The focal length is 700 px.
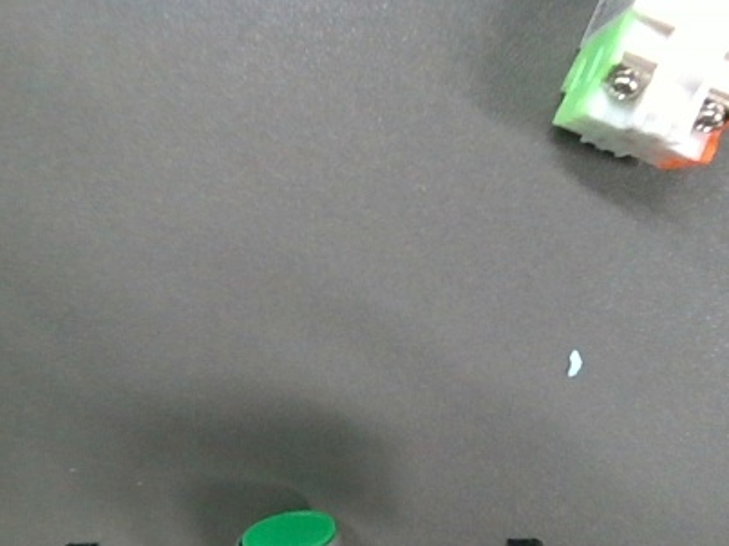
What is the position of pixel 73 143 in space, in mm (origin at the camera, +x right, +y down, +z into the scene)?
(-73, -32, 176)

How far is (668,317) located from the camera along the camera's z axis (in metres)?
0.182

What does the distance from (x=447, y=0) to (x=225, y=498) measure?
14.0 centimetres

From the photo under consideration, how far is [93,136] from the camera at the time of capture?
0.176 m

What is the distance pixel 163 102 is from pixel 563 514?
15.0 cm

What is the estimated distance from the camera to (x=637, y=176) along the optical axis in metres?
0.179

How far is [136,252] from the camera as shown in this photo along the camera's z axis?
0.179 m

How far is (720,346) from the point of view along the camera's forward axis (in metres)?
0.183

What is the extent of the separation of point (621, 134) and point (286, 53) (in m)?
0.081

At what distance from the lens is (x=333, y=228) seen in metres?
0.179

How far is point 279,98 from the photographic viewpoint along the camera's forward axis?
0.577 ft

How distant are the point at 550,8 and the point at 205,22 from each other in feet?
0.275

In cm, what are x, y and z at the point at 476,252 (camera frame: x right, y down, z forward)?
(2.8, -0.5, 18.0)

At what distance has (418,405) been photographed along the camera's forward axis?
18.4 cm

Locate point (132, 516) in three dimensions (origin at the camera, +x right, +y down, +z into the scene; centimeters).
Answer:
(-6.3, 6.7, 18.6)

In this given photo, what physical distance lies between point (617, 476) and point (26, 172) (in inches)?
6.83

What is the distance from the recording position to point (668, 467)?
186 mm

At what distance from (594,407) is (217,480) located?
4.03 inches
